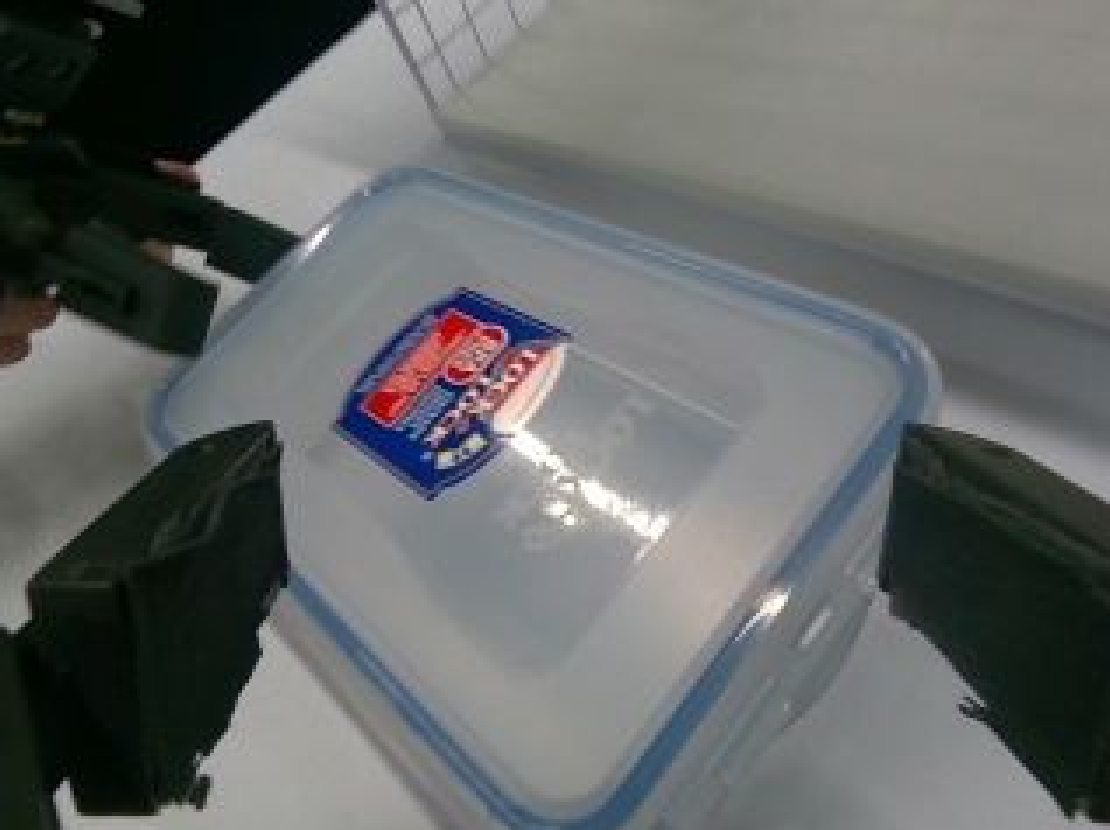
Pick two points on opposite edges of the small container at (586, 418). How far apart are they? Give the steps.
True span ≈ 13.7 cm
Edge pixels: (416, 783), (601, 228)
Apparent span = sqrt((601 - 416)^2 + (783 - 228)^2) = 585 px
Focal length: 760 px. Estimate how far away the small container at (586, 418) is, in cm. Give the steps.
Distance = focal length * true span / apparent span = 760 * 13.7 / 585 = 17.8 cm
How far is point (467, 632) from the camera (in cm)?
15.0
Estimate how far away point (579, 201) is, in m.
0.324
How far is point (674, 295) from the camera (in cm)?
17.8
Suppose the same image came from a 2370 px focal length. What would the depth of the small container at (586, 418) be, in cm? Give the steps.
Distance = focal length * true span / apparent span = 2370 * 13.7 / 585 = 55.5 cm
